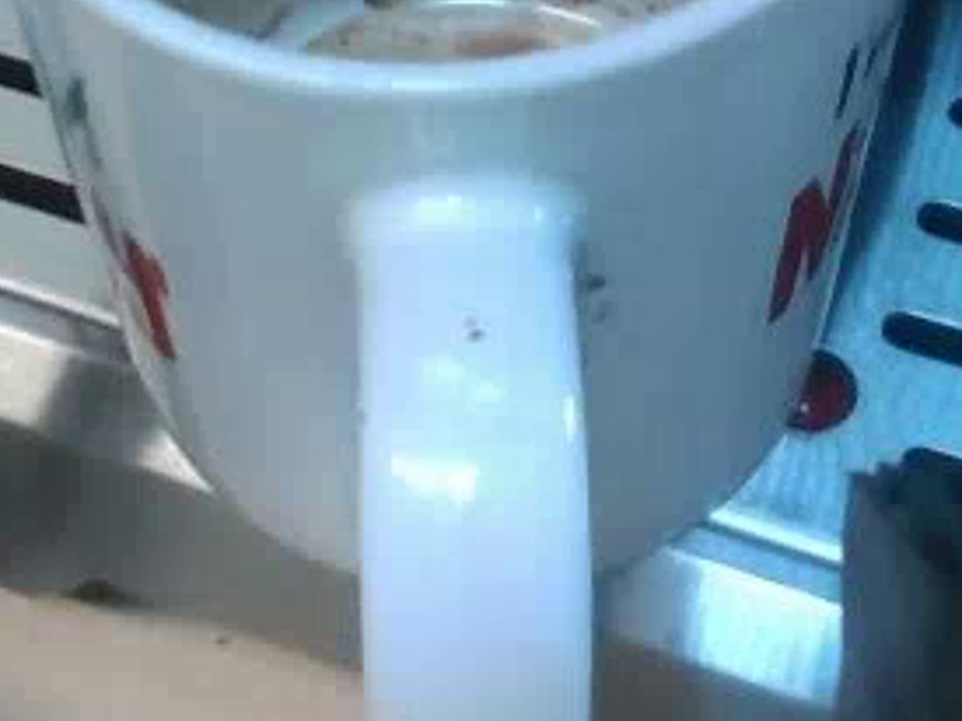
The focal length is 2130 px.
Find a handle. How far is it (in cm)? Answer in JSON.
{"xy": [470, 393], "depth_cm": 15.4}
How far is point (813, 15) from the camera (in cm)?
16.3
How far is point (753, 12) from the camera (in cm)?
15.7
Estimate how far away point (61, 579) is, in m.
0.28
